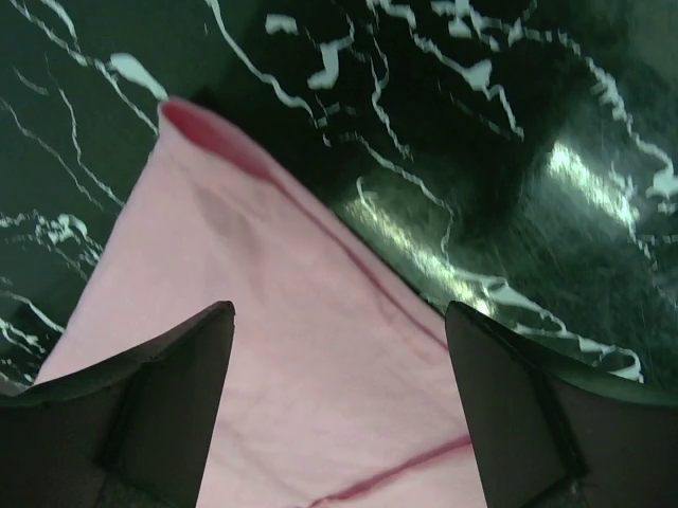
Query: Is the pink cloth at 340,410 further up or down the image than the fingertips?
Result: down
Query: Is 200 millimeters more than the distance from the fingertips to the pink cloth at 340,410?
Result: yes
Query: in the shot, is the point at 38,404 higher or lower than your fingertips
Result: lower
